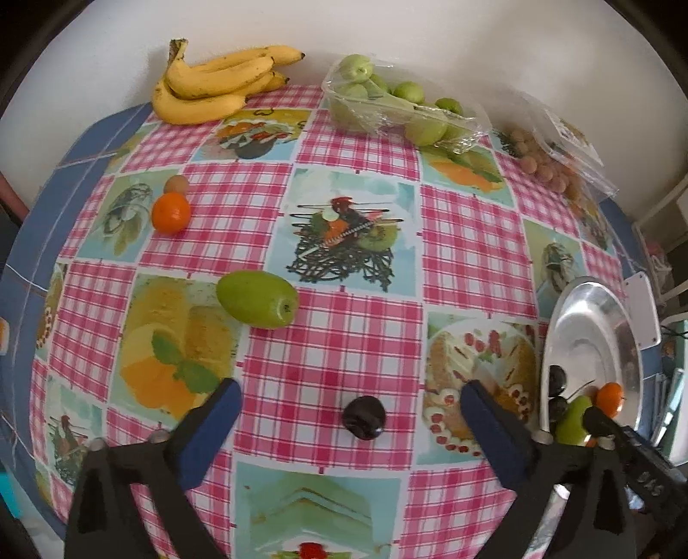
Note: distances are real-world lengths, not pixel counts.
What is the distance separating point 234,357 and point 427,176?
23.8 centimetres

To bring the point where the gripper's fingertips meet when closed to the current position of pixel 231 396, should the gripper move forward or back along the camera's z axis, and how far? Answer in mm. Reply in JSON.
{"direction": "back", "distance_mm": 37}

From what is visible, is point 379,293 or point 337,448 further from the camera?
point 379,293

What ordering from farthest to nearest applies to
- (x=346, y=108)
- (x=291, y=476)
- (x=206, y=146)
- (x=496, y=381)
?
1. (x=206, y=146)
2. (x=346, y=108)
3. (x=496, y=381)
4. (x=291, y=476)

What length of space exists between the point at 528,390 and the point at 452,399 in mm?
79

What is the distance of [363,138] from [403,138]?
45 mm

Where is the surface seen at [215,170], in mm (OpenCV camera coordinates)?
(-133, -132, 216)

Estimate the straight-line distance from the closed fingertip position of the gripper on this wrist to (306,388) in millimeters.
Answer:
50

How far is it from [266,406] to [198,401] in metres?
0.051

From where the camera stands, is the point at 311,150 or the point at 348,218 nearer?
the point at 348,218

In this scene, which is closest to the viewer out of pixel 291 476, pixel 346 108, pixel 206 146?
pixel 291 476

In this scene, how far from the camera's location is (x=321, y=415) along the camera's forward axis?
6.34 inches

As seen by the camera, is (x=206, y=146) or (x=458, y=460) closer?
(x=458, y=460)

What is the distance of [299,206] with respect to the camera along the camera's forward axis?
211 millimetres

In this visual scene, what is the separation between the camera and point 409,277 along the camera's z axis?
0.655 feet

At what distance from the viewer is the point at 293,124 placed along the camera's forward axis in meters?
0.253

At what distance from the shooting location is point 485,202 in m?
0.236

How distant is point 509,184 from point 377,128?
6.69 inches

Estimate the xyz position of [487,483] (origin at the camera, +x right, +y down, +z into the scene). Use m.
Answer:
(0.110, 0.143, 0.151)

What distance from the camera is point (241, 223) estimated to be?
201 mm

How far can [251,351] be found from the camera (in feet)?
0.557

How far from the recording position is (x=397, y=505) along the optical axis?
143mm

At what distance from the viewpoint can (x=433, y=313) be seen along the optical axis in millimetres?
191

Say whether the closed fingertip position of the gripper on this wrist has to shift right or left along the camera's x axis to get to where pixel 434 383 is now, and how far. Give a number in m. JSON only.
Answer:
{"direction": "right", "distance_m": 0.062}

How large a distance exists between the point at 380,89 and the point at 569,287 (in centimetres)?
31.0

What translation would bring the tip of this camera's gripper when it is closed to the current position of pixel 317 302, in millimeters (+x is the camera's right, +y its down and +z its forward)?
(-21, -34, 55)

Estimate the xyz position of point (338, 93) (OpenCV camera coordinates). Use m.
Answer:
(-0.009, -0.200, 0.195)
